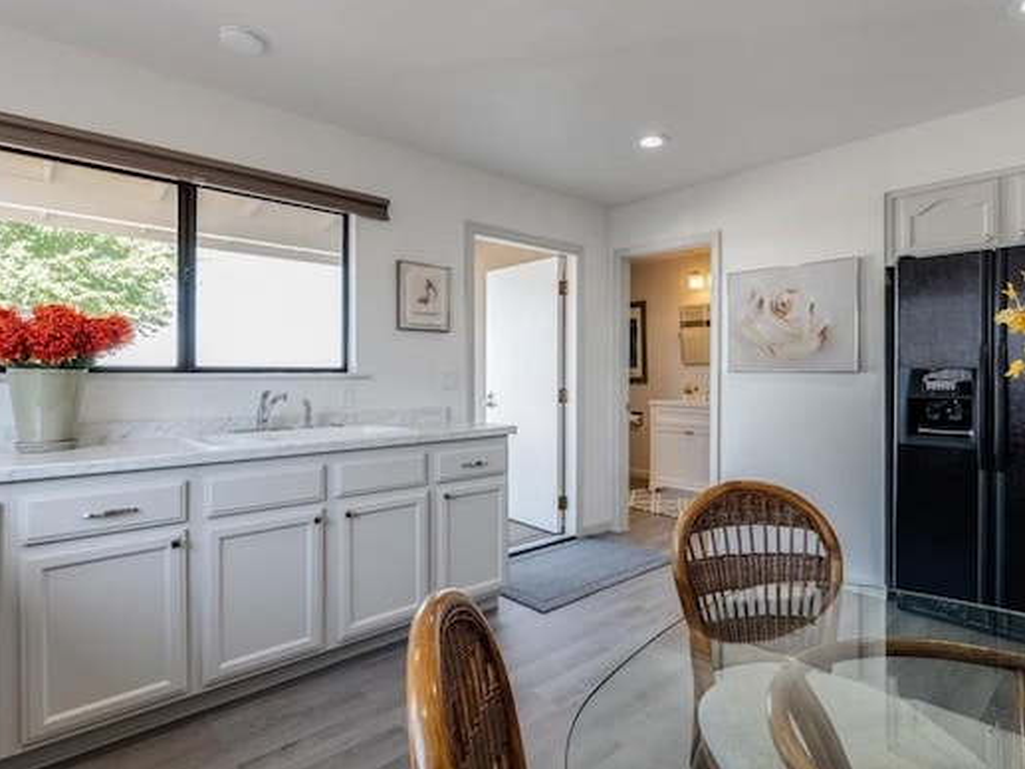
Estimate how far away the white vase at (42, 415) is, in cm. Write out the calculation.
Opposite edges: (45, 368), (45, 452)
True size ≈ 28.5 cm
Size in the image = 452 - 368 = 84 px
Focal length ≈ 590 px
Depth = focal length · true size / size in the image = 590 · 28.5 / 84 = 200.2 cm
